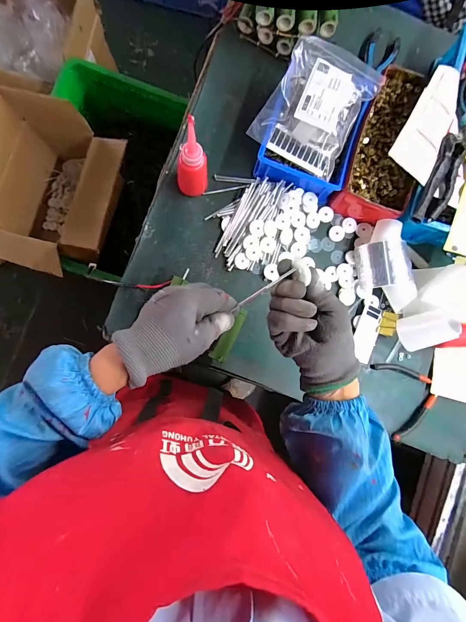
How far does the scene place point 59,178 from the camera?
37.92 inches

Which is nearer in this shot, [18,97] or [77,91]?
[18,97]

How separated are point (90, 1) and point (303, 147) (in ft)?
3.189

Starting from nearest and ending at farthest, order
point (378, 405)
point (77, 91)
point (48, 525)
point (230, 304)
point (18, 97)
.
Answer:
point (48, 525)
point (230, 304)
point (378, 405)
point (18, 97)
point (77, 91)

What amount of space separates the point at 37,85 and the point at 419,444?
145.8 cm

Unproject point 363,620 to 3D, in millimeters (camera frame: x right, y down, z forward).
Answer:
(73, 174, 173)

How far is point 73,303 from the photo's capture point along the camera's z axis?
1.281 m

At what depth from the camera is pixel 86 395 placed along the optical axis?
266mm

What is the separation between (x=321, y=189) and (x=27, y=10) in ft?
3.818

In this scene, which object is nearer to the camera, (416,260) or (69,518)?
(69,518)

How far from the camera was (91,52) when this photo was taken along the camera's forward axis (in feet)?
3.384

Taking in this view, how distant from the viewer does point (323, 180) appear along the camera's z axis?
506mm

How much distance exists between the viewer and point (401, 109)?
0.536 metres

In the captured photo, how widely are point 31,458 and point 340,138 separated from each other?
1.882 ft

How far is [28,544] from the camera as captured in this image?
15.7 cm

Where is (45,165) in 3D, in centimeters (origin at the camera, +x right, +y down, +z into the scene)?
(-56.4, -43.7, 92.8)

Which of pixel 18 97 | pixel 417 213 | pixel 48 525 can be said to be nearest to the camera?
pixel 48 525

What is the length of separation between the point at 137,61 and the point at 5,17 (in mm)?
522

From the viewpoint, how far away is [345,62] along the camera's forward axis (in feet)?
1.623

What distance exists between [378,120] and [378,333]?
37.8 cm

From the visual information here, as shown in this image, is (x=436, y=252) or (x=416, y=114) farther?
(x=436, y=252)

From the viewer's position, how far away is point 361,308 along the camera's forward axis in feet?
1.806

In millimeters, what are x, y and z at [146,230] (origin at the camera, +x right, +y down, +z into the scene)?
(-145, -135, 518)
